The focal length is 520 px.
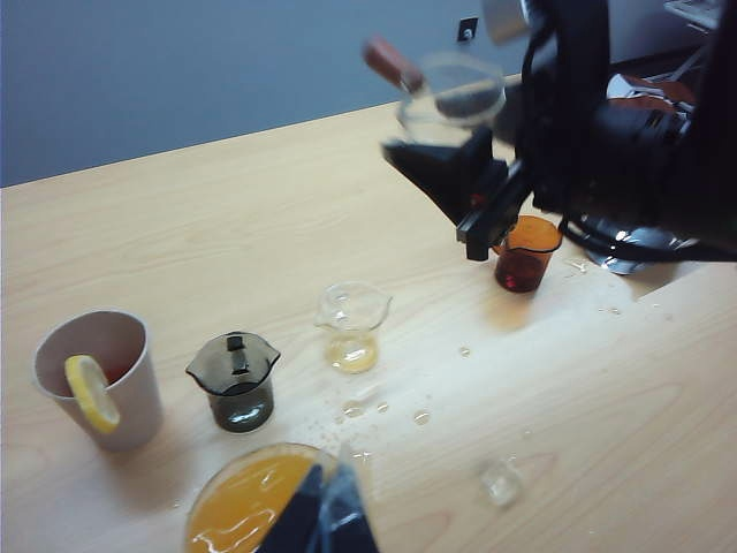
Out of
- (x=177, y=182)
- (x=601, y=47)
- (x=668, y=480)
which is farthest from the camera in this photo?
(x=177, y=182)

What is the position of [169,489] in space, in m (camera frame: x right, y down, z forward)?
(-0.154, 0.156, 0.389)

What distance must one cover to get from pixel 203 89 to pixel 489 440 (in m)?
1.702

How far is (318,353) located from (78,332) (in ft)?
0.637

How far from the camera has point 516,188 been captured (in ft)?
0.917

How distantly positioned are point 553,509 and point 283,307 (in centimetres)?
29.8

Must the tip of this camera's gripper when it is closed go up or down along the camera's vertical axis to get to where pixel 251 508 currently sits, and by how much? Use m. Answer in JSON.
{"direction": "down", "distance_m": 0.051}

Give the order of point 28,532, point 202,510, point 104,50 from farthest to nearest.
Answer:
point 104,50 → point 28,532 → point 202,510

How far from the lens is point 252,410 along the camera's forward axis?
1.345ft

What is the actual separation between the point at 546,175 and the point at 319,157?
48.8 centimetres

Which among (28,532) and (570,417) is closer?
(28,532)

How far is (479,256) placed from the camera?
0.262 meters

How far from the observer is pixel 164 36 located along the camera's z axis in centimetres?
160.6

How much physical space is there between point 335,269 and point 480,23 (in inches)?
81.32

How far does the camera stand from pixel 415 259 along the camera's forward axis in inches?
22.94

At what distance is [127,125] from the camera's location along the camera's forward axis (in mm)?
1721

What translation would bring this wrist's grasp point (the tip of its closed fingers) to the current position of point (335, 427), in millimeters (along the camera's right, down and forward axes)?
(-26, 86, 336)

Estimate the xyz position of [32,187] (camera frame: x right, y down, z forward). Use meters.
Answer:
(-0.422, -0.111, 0.641)

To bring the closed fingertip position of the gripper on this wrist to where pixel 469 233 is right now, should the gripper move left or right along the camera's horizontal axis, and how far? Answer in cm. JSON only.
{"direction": "right", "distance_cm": 5.4}

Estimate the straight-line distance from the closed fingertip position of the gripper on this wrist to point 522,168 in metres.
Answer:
0.232

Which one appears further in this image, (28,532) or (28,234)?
(28,234)

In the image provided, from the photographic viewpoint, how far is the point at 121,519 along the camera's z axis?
372 millimetres

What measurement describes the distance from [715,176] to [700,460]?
0.305m

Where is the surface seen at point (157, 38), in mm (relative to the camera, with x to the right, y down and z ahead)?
(-672, -728, 1598)

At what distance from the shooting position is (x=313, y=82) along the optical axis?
200.2 cm

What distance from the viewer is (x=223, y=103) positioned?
185.6 centimetres
